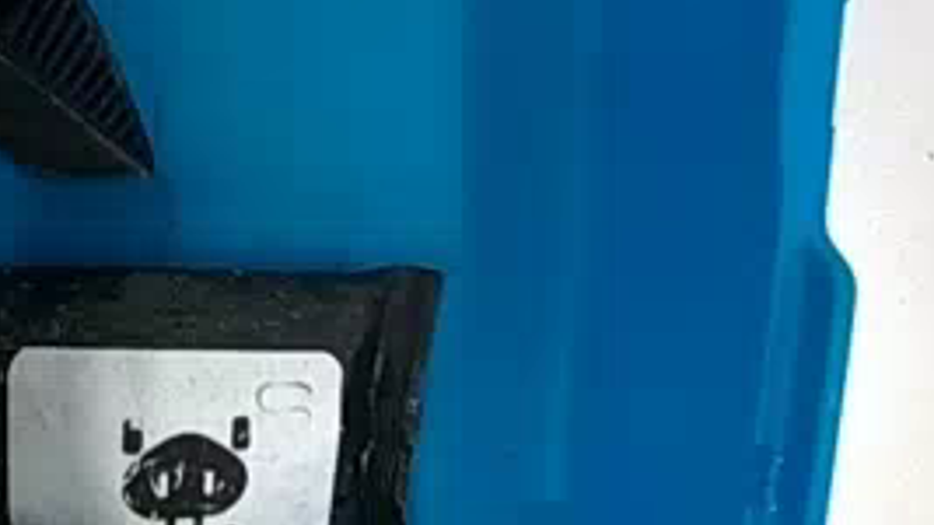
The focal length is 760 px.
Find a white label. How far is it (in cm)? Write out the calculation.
Pixel: (169, 442)
Opposite edges: (8, 467), (334, 467)
Apparent span = 334 - 8 = 326 px
True span ≈ 6.6 cm
Distance = focal length × true span / apparent span = 760 × 6.6 / 326 = 15.4 cm
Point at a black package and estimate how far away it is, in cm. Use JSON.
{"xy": [89, 421], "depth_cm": 15.4}
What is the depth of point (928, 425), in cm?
27.9
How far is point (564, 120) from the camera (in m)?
0.207
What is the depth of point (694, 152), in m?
0.178
